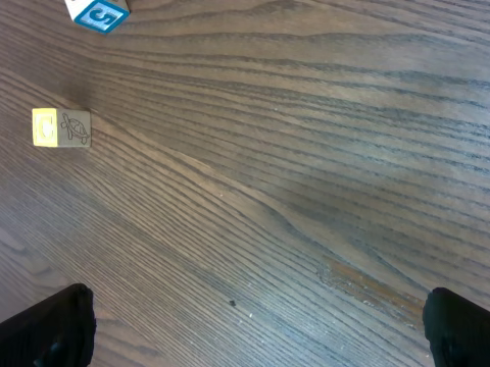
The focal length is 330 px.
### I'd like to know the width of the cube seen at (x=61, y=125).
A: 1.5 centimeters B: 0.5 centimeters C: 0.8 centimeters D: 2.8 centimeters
D

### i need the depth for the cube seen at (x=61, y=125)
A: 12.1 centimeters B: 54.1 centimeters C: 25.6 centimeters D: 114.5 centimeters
C

